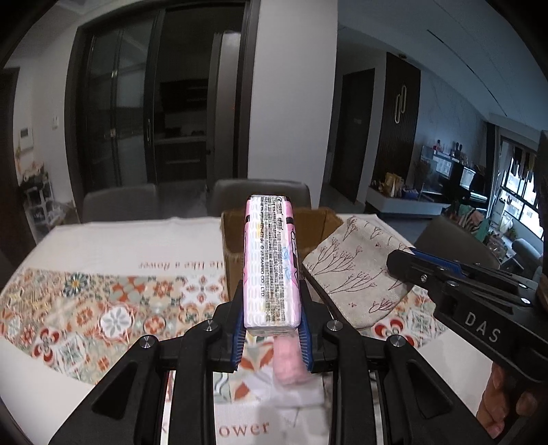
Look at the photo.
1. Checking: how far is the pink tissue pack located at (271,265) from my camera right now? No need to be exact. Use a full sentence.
The camera is separated from the pink tissue pack located at (271,265) by 9 cm.
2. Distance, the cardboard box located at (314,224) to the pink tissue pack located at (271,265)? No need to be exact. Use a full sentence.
Going straight from the cardboard box located at (314,224) to the pink tissue pack located at (271,265) covers 39 cm.
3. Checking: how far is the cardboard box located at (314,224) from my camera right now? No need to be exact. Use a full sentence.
Measured from the camera, the cardboard box located at (314,224) is 47 cm away.
